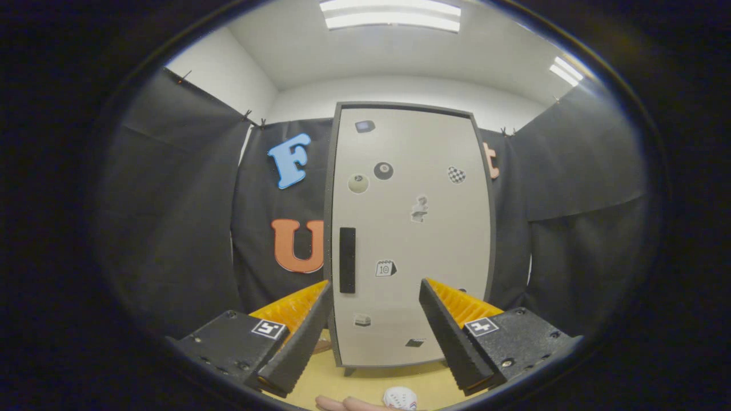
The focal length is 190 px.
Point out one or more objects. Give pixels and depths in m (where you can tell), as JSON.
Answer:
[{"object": "white shoe", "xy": [400, 398]}, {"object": "tabletop", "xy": [365, 379]}, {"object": "closed cabinet door", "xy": [412, 229], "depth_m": 0.373}]

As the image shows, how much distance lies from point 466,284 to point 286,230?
2.724ft

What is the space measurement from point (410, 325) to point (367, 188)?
372mm

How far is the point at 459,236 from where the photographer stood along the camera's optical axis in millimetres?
371

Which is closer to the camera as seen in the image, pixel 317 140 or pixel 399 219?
pixel 399 219

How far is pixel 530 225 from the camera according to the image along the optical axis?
832mm

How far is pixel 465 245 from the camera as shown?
36.8 cm

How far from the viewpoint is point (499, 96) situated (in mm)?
1308

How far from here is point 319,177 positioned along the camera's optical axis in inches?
36.98

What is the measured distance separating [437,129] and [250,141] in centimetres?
116.1

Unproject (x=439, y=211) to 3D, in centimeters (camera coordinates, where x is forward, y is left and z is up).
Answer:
(37.7, -14.3, 0.4)

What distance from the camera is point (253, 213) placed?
89.3 cm

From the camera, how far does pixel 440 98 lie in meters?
1.36

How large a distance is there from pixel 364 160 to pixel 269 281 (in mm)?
868

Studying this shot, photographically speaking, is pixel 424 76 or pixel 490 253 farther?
pixel 424 76

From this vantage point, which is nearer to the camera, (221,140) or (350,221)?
(350,221)

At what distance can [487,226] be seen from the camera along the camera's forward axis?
371mm

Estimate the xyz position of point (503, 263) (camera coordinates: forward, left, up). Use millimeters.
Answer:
(947, -856, -374)
